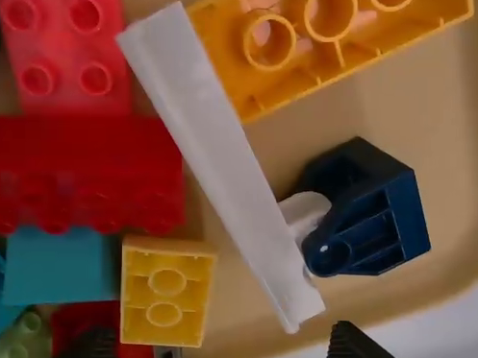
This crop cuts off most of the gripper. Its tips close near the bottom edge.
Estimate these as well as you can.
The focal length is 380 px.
(1) From the wrist camera view, how far is the larger orange-yellow block at column 321, row 36 from the fingertips? Roughly is fine.
Solution: 83 mm.
(2) Which direction and how far sideways to align the fingertips with the small yellow block at column 166, row 292? Roughly is fine.
Solution: Left: 20 mm.
(3) Along the approach direction, how far is the small yellow block at column 166, row 292 past the fingertips? Roughly is fine.
Solution: 34 mm.
